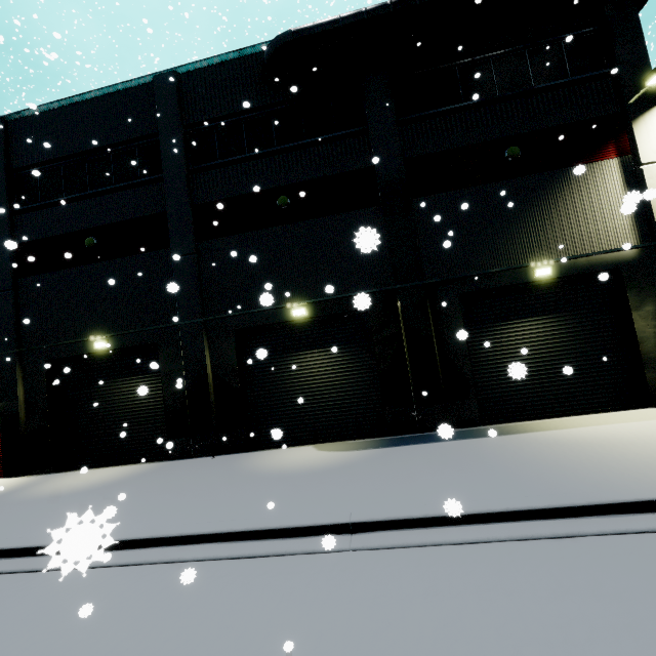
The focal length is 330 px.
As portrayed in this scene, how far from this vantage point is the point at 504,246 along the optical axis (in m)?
10.9

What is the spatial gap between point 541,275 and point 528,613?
9648 millimetres

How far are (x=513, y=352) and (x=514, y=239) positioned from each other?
3738 mm

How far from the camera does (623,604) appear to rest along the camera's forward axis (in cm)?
360

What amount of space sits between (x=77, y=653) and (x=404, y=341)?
31.5 ft

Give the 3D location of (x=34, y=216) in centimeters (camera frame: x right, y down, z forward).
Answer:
(-1221, -462, 1363)

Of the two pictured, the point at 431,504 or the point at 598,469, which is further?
the point at 598,469

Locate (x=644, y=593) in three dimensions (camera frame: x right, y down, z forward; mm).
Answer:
(3553, 2989, 3686)

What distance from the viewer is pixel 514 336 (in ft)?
36.0

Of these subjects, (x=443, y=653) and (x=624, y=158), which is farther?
(x=624, y=158)

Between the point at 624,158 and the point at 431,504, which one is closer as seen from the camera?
the point at 431,504

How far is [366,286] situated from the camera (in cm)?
1145

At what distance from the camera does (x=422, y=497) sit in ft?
20.3

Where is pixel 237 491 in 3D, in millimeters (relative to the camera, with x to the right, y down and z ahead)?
(-2180, 3929, 7883)

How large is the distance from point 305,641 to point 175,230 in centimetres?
1260

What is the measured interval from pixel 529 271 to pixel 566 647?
9.97 m

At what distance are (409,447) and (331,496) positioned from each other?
342 cm

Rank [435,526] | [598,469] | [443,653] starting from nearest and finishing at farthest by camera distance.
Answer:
[443,653] < [435,526] < [598,469]

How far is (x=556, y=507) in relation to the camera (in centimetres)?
524

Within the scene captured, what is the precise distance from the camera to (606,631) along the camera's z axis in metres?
3.31

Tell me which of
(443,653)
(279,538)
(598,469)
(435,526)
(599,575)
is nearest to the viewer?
(443,653)

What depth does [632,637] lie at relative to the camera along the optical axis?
10.6 ft

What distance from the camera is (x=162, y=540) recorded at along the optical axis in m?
6.14
